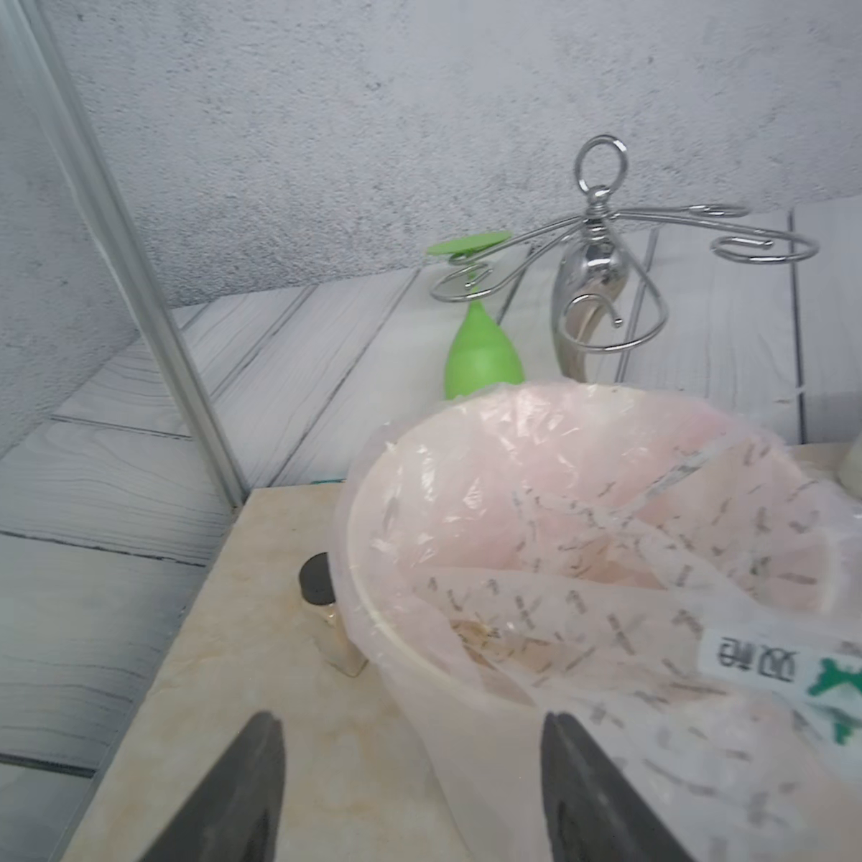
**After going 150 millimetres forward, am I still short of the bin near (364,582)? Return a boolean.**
False

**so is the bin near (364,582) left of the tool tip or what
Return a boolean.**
True

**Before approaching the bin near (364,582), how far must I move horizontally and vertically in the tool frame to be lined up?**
Left by 13 millimetres and down by 41 millimetres

